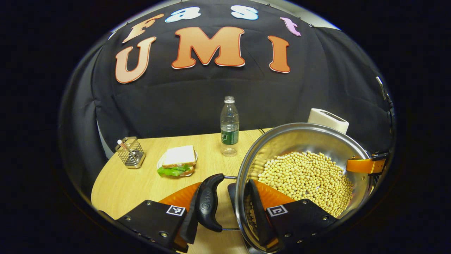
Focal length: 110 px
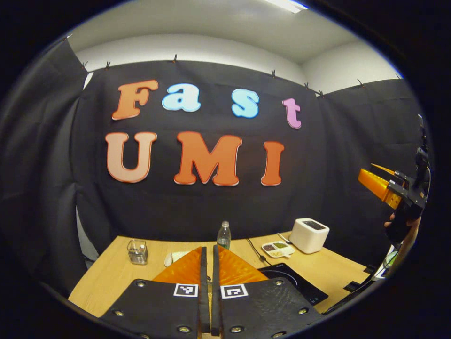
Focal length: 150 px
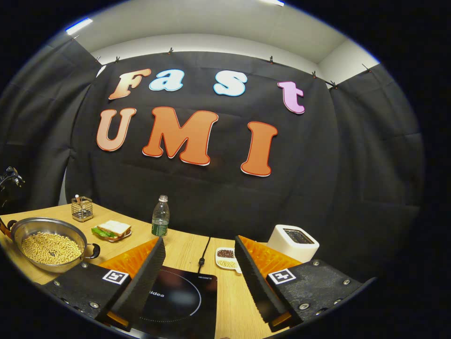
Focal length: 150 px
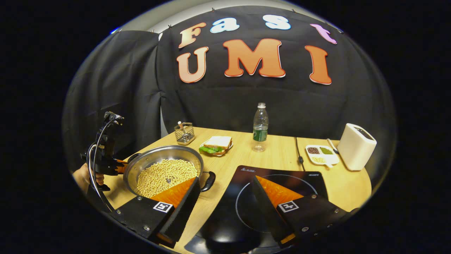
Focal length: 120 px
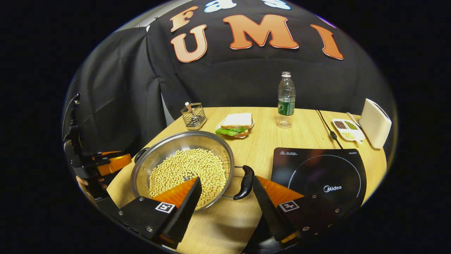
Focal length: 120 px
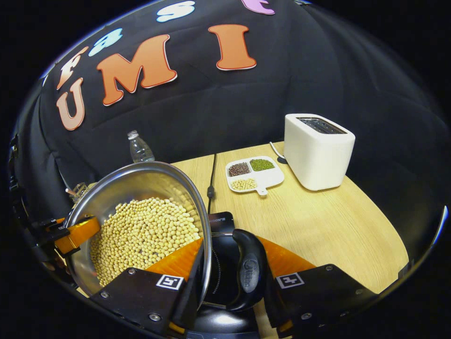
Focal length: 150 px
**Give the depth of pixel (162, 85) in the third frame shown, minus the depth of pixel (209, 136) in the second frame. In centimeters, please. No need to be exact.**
10 cm

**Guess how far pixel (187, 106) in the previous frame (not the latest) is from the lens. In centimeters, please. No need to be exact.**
39 cm

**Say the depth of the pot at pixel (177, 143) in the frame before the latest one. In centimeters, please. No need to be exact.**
33 cm

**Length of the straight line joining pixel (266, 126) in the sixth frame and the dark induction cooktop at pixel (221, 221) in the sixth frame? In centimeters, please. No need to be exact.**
54 cm

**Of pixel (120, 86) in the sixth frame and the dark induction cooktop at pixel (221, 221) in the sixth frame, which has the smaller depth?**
the dark induction cooktop at pixel (221, 221) in the sixth frame

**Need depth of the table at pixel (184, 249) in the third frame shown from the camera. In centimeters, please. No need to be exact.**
51 cm

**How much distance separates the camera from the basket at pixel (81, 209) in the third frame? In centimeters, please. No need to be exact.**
40 cm

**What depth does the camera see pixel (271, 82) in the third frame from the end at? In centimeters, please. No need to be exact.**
58 cm

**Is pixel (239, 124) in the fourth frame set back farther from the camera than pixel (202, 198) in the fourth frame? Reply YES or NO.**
YES

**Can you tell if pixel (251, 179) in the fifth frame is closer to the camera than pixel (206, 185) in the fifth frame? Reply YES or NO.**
YES

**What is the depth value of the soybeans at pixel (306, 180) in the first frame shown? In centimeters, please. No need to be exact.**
14 cm

